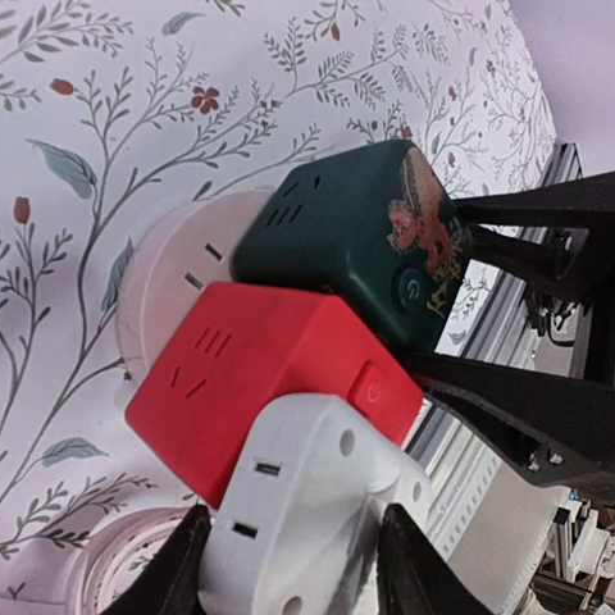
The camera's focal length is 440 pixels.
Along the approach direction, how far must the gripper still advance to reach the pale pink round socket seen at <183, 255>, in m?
Around 0.075 meters.
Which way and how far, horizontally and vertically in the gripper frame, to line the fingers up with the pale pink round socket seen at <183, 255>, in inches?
Left by 1.5 inches and up by 1.6 inches.
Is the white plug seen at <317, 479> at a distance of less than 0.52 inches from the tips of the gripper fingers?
No.
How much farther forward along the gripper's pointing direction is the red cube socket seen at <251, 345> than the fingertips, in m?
Around 0.032 meters.
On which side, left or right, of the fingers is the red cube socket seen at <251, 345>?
Left.
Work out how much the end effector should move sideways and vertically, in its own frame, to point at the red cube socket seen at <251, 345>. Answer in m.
Left by 0.011 meters and up by 0.031 meters.
